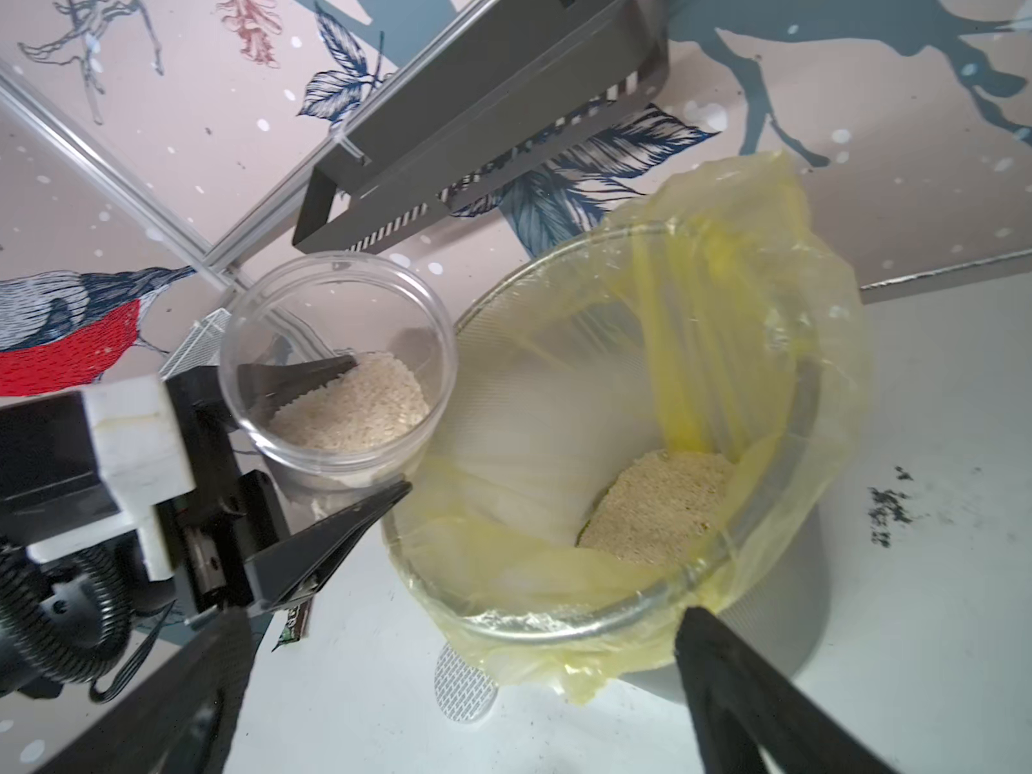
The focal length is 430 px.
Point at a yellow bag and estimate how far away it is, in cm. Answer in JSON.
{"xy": [680, 331], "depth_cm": 32.0}
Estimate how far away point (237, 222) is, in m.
0.71
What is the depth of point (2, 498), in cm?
11.4
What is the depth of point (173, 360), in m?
0.75
